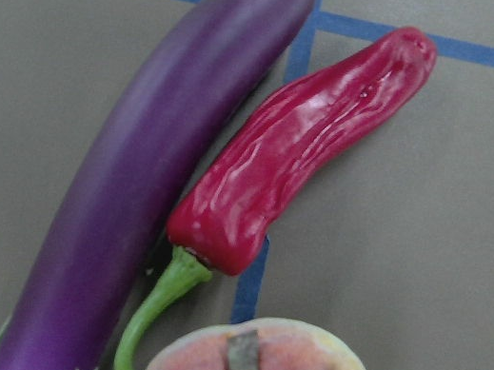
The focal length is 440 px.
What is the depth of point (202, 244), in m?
0.153
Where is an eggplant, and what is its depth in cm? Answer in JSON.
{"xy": [198, 76], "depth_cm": 16.6}
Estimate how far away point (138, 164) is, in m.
0.158
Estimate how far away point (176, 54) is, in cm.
16.9
